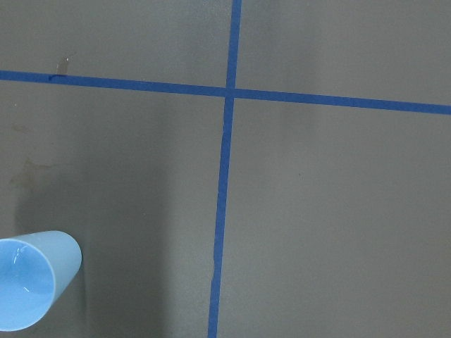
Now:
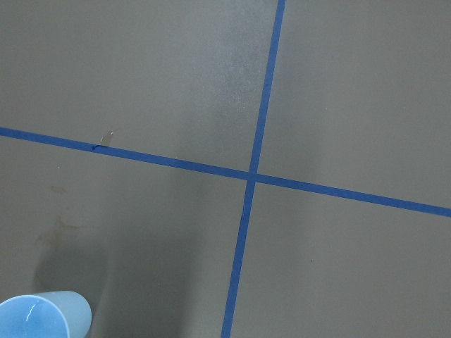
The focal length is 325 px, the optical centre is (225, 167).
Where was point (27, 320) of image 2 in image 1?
[14, 262]
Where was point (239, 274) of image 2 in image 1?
[225, 196]
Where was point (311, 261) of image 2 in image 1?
[300, 175]
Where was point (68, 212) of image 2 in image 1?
[36, 151]
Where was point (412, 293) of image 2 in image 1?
[404, 196]
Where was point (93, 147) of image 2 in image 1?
[49, 78]
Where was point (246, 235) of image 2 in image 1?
[229, 156]
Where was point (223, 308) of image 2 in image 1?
[212, 230]
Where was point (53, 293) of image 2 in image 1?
[32, 233]
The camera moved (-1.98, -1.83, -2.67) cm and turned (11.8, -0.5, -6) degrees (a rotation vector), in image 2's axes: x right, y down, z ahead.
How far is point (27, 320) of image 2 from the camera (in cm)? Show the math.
Same point in image 1: (14, 262)
Lens distortion: small
Without the rotation = (14, 262) rotated by (-11.8, 0.5, 6) degrees = (-12, 314)
Disparity in x = -12 - 27 = -39 px
Pixels from centre = -12 - 225 = -237 px
Depth = (focal length * move right - pixels from centre * move ahead) / disparity = (325 * (-1.98) - (-237) * (-2.67)) / (-39) = (-643.5 - 632.79) / (-39) = -1276.29 / (-39) = 32.7 cm
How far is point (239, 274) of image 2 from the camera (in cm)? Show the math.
Same point in image 1: (225, 196)
Lens distortion: small
Without the rotation = (225, 196) rotated by (-11.8, 0.5, 6) degrees = (221, 266)
Disparity in x = 221 - 239 = -18 px
Pixels from centre = 221 - 225 = -4 px
Depth = (focal length * move right - pixels from centre * move ahead) / disparity = (325 * (-1.98) - (-4) * (-2.67)) / (-18) = (-643.5 - 10.68) / (-18) = -654.18 / (-18) = 36.3 cm
